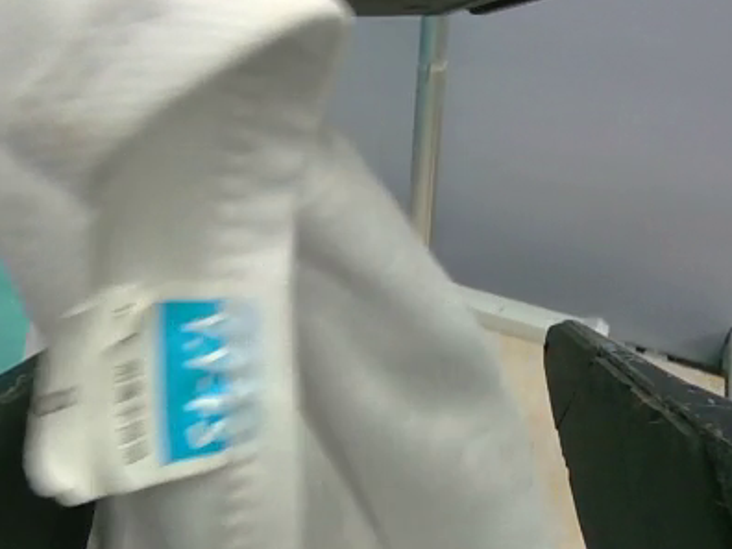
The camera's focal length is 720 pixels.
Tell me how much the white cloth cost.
Can't tell from the photo.
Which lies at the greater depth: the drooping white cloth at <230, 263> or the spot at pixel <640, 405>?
the spot at pixel <640, 405>
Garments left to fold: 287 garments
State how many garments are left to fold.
287 garments
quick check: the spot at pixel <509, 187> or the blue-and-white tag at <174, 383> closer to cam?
the blue-and-white tag at <174, 383>
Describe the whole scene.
A white cloth with a blue-and-white tag hangs close to the camera, somewhat blurred. Dark gripper fingers show at the lower left and right edges. Behind them are a thin upright pole, a plain grey background and a patch of light tan surface.
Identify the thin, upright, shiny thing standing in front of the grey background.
It is a slim pole that looks metallic.
